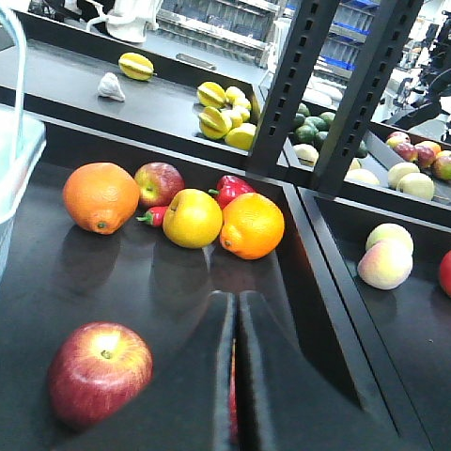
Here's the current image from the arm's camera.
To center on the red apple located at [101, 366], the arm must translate left.
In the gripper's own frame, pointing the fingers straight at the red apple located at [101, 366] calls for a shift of 10 centimeters left and 15 centimeters down.
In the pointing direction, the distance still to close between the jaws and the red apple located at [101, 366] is 18 centimeters.
